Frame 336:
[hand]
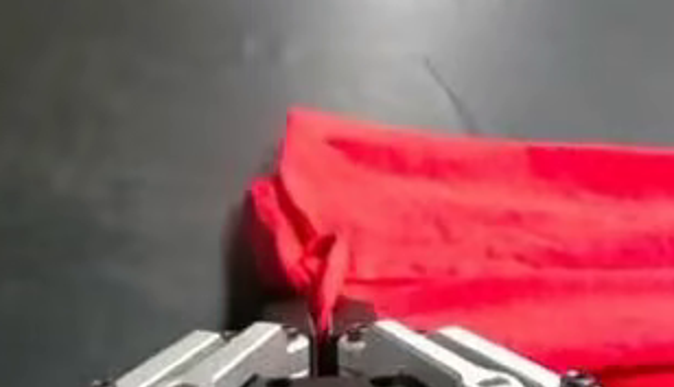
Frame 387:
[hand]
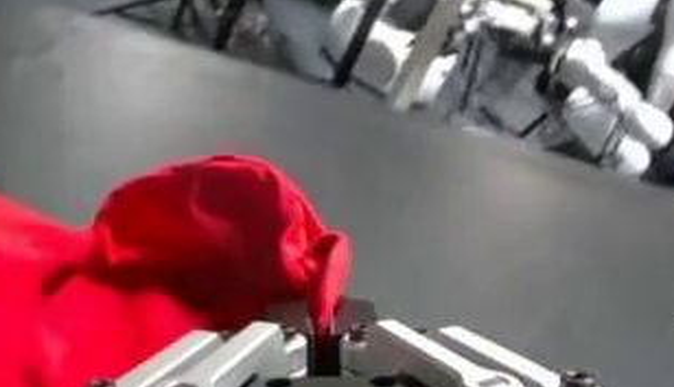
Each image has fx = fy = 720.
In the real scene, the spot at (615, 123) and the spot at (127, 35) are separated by 163cm, point to point.
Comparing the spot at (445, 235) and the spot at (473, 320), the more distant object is the spot at (445, 235).
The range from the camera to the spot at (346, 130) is 62cm.
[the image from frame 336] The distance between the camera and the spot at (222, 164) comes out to 29cm.
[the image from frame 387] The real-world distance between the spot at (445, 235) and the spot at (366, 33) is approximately 201cm.
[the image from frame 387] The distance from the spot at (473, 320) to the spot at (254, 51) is 246cm.
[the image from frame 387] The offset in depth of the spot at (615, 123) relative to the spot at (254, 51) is -88cm.
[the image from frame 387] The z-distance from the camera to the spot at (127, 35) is 58cm.
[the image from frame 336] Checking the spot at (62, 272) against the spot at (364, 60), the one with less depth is the spot at (62, 272).
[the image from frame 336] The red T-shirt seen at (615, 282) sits 24cm from the camera.
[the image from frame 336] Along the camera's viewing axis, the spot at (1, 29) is 35cm out.
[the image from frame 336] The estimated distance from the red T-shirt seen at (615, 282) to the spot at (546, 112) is 14cm.
